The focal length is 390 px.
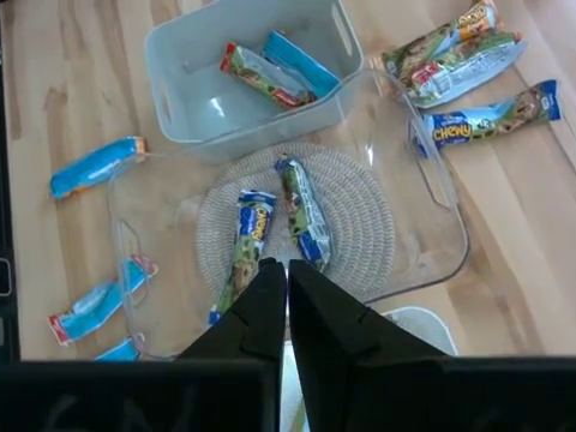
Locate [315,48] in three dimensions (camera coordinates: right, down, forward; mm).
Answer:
(29, -186, 436)

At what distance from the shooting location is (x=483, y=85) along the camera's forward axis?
15.98 inches

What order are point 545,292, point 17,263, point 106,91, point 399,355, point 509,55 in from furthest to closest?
point 106,91 > point 17,263 > point 509,55 > point 545,292 > point 399,355

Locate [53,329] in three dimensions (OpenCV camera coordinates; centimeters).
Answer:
(-24.8, 12.0, 39.2)

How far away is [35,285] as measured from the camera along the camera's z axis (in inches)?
16.80

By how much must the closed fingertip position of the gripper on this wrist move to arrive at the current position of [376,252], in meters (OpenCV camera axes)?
(0.081, 0.017, 0.267)

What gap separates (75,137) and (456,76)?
44.0 centimetres

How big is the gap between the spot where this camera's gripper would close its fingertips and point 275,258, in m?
0.278

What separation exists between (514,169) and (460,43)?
13.6 centimetres

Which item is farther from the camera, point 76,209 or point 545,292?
point 76,209

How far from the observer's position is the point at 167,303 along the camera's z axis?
40.0 centimetres

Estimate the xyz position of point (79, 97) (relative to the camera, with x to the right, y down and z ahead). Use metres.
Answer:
(-0.269, -0.152, 0.480)

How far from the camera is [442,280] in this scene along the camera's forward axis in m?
0.367

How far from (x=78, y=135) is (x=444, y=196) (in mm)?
426

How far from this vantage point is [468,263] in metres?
0.369

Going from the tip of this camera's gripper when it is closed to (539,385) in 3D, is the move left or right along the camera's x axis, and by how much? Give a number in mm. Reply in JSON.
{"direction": "right", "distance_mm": 21}

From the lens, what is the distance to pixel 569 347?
0.343m

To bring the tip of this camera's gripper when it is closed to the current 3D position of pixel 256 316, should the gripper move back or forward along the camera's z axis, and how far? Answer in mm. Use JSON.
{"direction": "back", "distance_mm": 38}

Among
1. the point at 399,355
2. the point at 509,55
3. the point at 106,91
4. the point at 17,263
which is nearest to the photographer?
the point at 399,355

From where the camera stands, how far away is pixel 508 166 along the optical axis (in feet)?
1.260

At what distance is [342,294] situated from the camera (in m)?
0.085

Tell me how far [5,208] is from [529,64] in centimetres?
61.1

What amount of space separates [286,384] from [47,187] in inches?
14.26

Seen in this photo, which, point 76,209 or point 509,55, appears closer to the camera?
point 509,55

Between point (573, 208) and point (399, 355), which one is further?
point (573, 208)

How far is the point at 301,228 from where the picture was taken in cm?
36.6

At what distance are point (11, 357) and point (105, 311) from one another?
13.5cm
